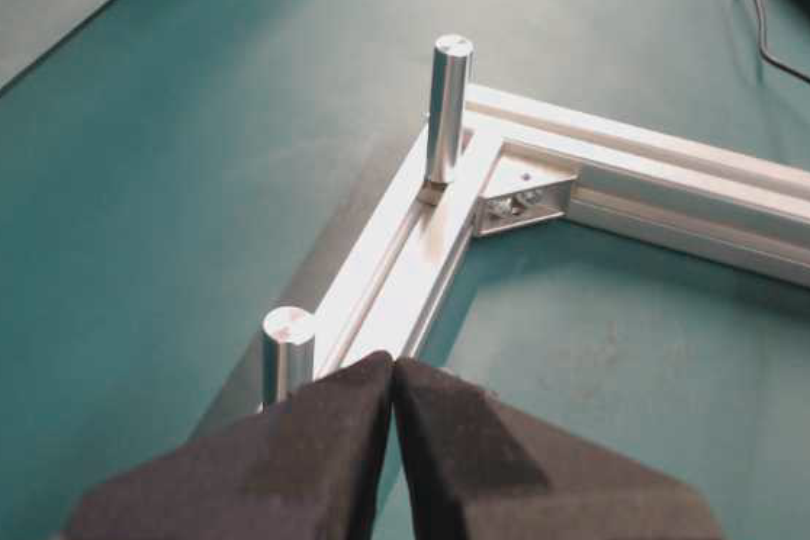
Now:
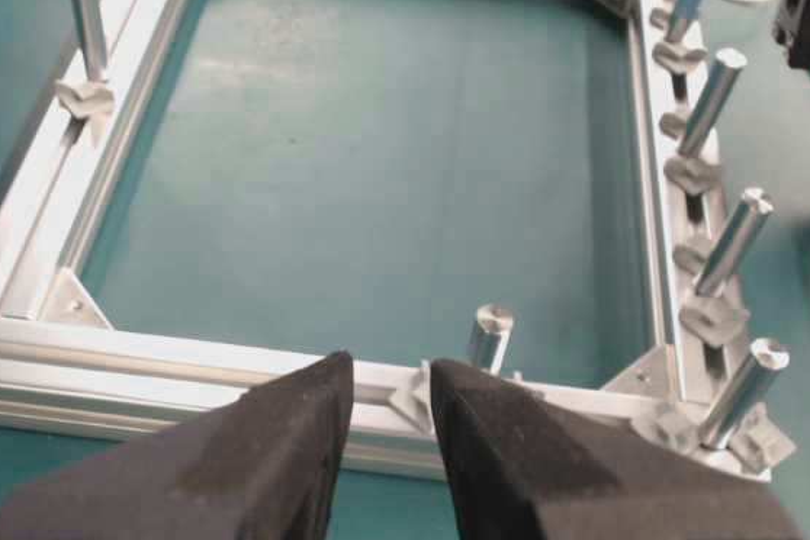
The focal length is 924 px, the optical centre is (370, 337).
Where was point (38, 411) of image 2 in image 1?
out of view
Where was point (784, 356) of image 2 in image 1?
out of view
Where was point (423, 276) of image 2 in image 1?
out of view
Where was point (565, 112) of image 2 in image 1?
out of view
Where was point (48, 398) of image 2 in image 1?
out of view
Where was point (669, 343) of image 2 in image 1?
out of view
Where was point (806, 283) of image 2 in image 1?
out of view
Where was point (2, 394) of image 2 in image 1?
out of view
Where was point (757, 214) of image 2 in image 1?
out of view
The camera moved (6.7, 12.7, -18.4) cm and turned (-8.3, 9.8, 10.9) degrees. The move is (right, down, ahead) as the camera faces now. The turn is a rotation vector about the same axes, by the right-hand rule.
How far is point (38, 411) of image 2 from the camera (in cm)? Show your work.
Same point in image 1: out of view, so can't triangulate
Depth by eye ≈ 34.4 cm
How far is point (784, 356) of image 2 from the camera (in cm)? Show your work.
Same point in image 1: out of view, so can't triangulate
Depth by eye ≈ 29.1 cm
